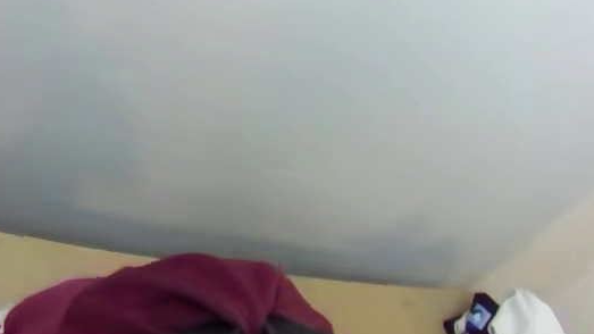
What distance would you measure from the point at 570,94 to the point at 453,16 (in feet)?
1.200

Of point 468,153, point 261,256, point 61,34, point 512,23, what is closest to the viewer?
point 61,34

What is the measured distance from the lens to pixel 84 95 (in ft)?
1.501

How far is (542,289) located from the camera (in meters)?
1.481

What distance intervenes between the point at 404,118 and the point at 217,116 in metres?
0.294

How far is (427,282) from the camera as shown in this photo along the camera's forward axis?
3.580ft

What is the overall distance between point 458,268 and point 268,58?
890mm

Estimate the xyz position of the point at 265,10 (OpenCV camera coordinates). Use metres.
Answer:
(-0.034, -0.188, 0.444)

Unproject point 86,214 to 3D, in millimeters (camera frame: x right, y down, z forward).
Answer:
(-362, 74, 605)

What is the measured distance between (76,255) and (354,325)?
1.538ft

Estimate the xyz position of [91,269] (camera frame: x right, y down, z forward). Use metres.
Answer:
(-0.275, 0.133, 0.461)

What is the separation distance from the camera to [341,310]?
2.122 feet

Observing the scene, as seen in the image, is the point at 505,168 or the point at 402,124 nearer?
the point at 402,124

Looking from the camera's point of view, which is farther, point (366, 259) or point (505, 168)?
point (366, 259)

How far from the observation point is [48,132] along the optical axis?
47.6 centimetres

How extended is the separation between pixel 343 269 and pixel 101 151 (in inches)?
24.55

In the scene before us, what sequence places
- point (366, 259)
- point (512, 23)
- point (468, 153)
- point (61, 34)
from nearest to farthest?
1. point (61, 34)
2. point (512, 23)
3. point (468, 153)
4. point (366, 259)

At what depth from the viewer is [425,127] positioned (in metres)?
0.638

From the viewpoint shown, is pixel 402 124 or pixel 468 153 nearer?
pixel 402 124

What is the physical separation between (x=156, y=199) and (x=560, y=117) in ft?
2.652

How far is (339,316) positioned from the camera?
2.085 ft

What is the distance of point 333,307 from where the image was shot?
0.644 m

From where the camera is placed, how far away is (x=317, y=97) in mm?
553
